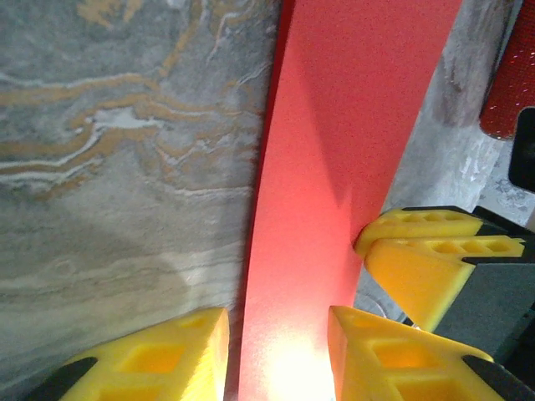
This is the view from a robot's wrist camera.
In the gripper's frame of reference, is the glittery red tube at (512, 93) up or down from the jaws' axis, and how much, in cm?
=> up 4.1
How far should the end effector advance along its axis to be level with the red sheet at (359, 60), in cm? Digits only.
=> 3.7
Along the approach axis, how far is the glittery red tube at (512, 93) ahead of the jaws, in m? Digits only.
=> 0.178
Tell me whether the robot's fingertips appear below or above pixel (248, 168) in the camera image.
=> Below
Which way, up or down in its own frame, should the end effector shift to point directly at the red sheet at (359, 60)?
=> up
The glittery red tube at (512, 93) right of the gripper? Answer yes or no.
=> Yes
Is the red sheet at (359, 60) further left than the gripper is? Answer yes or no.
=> No
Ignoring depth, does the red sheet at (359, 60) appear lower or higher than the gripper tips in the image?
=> Higher
